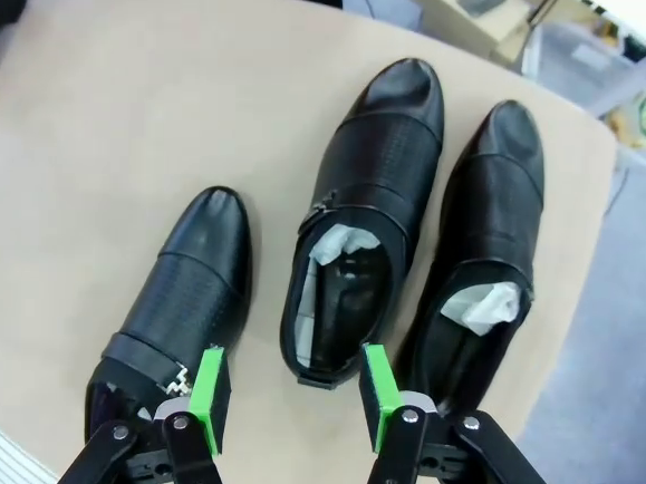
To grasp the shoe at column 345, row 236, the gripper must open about 2.9 inches.
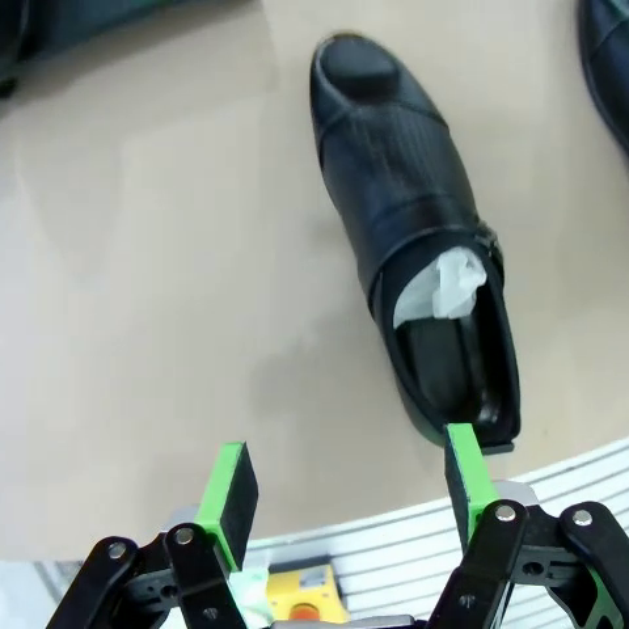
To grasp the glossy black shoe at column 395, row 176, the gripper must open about 2.7 inches.
